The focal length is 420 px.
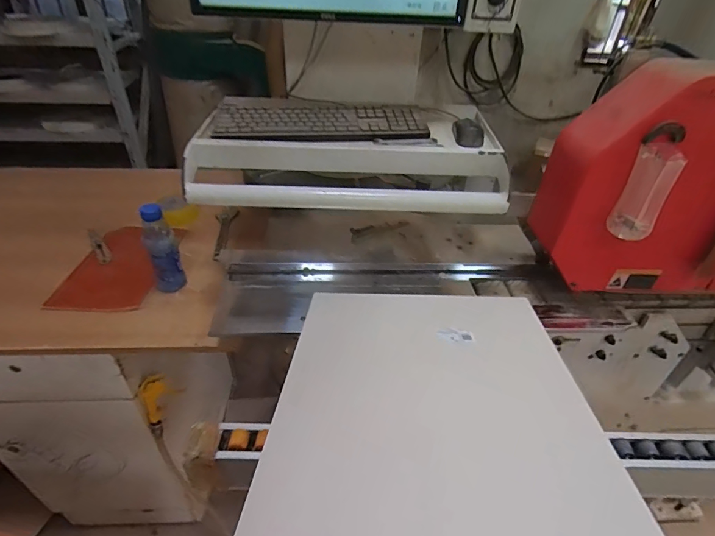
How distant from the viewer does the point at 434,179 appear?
3.964 ft

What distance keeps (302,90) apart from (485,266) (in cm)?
58.7

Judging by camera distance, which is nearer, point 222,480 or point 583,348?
point 222,480

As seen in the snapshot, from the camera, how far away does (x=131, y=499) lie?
132.5 centimetres

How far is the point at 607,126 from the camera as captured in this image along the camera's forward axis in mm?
674

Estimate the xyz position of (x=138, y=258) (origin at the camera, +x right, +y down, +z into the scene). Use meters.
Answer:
(-0.518, -0.022, 0.985)

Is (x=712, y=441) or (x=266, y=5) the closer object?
(x=712, y=441)

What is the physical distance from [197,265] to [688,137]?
0.99m

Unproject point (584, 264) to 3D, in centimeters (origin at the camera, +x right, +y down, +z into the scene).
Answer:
(44.6, -0.7, 81.9)

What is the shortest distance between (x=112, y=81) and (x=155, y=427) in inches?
84.42

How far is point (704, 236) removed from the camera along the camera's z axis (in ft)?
2.60

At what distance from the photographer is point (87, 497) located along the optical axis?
4.329ft

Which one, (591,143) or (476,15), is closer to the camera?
(591,143)

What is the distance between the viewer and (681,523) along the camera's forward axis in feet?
4.80

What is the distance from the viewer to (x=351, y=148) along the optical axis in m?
0.79

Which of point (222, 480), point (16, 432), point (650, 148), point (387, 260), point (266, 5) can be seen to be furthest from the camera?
point (16, 432)

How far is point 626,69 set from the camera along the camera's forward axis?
72.1cm

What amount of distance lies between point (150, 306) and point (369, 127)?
62.8cm

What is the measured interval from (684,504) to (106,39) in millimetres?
3313

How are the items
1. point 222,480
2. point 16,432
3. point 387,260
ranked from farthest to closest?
point 16,432, point 387,260, point 222,480

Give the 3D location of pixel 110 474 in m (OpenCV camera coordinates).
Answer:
(-0.693, 0.579, 1.171)

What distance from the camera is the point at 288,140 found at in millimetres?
804

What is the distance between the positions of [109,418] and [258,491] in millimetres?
849
